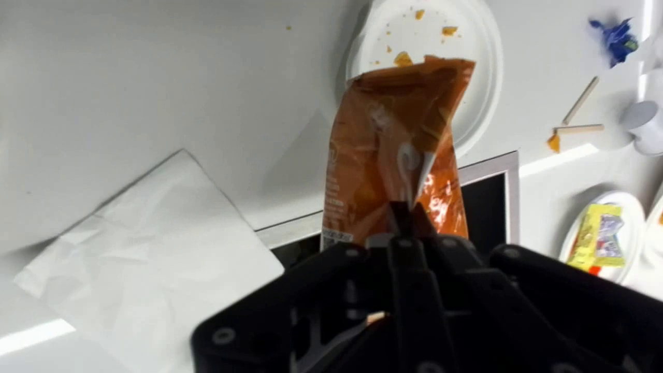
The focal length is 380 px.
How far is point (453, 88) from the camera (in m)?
0.152
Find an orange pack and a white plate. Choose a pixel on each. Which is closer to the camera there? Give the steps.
Orange pack: pixel (392, 157), depth ≈ 15.9 cm
White plate: pixel (415, 37), depth ≈ 30.1 cm
Comparison: 15.9 < 30.1
Closer: orange pack
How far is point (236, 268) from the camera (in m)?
0.281
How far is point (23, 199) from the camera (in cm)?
22.1
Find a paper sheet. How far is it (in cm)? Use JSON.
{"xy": [164, 258], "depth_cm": 25.8}
